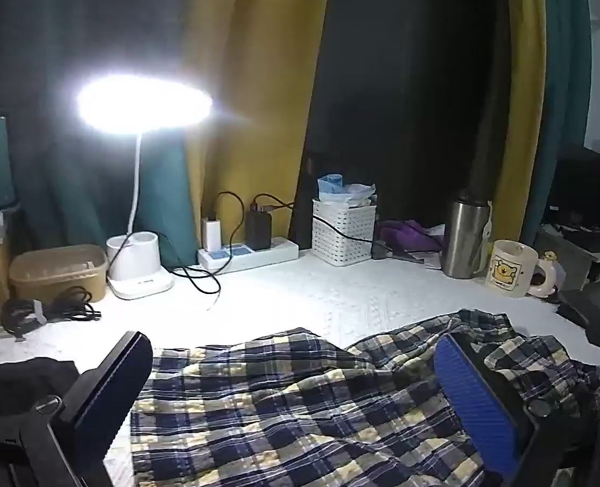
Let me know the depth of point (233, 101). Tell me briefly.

Roughly 51.8 centimeters from the viewpoint.

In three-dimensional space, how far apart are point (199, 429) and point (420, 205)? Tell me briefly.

About 77.6 centimeters.

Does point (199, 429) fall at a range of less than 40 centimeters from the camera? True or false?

true

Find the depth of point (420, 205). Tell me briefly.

Roughly 84.8 centimeters from the viewpoint.

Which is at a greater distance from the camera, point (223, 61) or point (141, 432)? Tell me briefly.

Point (223, 61) is farther.

